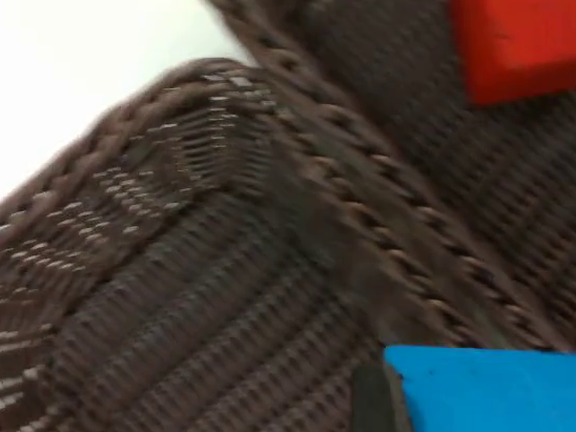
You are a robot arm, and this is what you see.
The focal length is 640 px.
the red cube at (x=535, y=24) range from camera (mm) = 235
d(the point at (x=196, y=336), the red cube at (x=535, y=24)) (mm) = 185
depth at the point at (x=482, y=230) (mm) = 282
